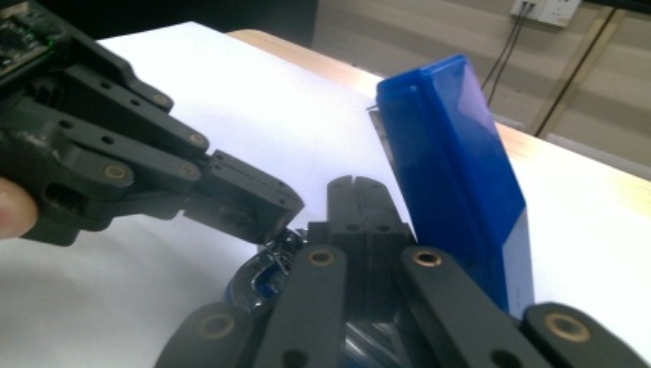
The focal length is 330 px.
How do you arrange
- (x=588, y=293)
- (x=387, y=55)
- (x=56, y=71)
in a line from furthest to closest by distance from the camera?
1. (x=387, y=55)
2. (x=588, y=293)
3. (x=56, y=71)

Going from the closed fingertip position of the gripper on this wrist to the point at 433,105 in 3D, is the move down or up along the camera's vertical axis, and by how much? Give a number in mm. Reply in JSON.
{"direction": "up", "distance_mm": 23}

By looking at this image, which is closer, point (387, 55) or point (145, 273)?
point (145, 273)

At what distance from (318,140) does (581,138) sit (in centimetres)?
129.8

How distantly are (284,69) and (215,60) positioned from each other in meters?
0.073

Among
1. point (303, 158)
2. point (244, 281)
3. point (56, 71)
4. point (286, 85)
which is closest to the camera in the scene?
point (56, 71)

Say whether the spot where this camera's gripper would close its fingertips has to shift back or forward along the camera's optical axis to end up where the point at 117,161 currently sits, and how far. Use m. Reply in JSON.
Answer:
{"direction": "back", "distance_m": 0.023}

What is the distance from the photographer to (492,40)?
1145mm

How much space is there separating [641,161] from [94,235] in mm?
1509

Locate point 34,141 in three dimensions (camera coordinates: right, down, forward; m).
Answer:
(-0.068, -0.010, 0.077)

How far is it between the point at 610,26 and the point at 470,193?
4.318 ft

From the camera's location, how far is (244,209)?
122mm

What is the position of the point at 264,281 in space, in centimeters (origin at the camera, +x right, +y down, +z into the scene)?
(-2.5, 4.1, 13.9)

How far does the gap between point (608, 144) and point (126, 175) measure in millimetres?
1473

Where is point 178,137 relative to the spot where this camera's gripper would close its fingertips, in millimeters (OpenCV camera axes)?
(-61, -23, 5)

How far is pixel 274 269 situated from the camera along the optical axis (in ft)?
0.472

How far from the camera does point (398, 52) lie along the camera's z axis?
4.383ft

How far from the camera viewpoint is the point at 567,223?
21.2cm

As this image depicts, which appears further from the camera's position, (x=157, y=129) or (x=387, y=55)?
(x=387, y=55)

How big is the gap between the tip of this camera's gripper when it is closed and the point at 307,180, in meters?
0.108

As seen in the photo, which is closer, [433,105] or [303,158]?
[433,105]

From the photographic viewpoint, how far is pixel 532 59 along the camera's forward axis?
112.4cm

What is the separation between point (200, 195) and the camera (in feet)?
0.378

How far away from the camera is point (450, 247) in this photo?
0.074m

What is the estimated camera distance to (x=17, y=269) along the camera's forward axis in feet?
0.494

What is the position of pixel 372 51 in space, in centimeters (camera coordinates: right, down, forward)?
(19.7, -55.2, 139.0)
